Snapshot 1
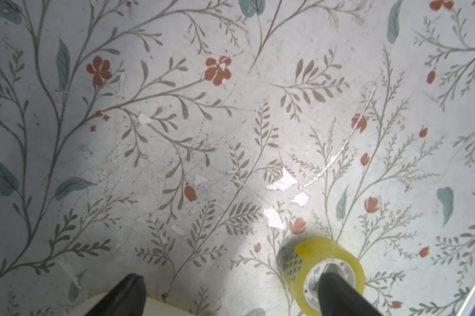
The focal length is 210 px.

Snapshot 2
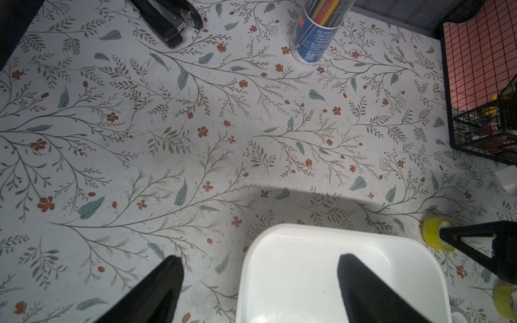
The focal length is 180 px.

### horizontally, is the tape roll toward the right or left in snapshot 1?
right

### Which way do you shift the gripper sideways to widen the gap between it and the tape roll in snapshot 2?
left

